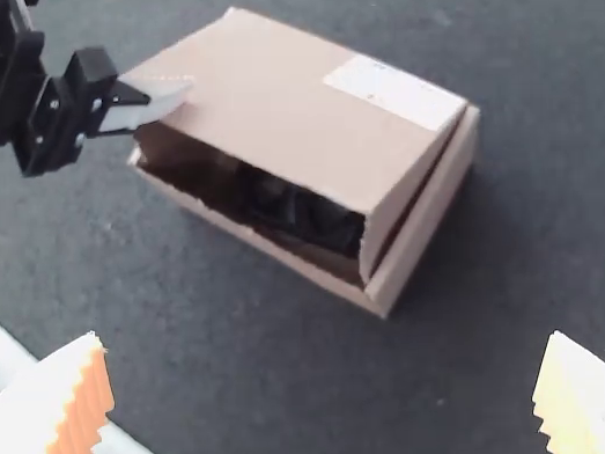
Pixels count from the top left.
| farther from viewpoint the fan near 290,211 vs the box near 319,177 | The fan |
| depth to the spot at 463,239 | 42cm |
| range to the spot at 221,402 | 42cm |
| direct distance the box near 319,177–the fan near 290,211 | 11cm |
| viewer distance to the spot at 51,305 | 47cm |
